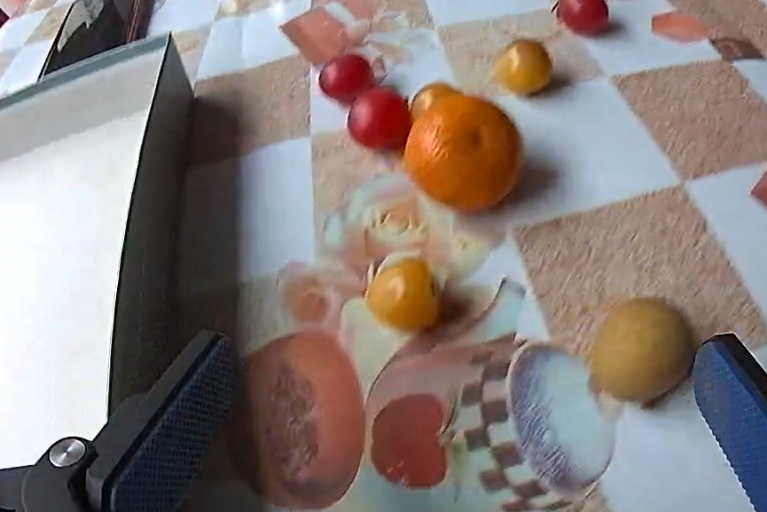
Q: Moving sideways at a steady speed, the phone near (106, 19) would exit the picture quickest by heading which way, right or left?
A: left
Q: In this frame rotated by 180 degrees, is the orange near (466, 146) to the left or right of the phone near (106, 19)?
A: left
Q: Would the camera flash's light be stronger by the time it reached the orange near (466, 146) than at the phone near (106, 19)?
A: yes
